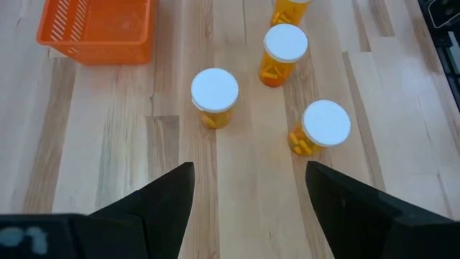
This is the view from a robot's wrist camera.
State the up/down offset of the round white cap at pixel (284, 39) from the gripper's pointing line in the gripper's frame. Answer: 6.3 centimetres up
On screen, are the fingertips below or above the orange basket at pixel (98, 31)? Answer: below
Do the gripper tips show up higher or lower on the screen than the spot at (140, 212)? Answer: higher
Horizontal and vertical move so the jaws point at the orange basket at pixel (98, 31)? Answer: 19.0 centimetres left, then 7.6 centimetres up
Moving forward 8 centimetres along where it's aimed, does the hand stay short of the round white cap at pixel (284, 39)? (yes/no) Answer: yes
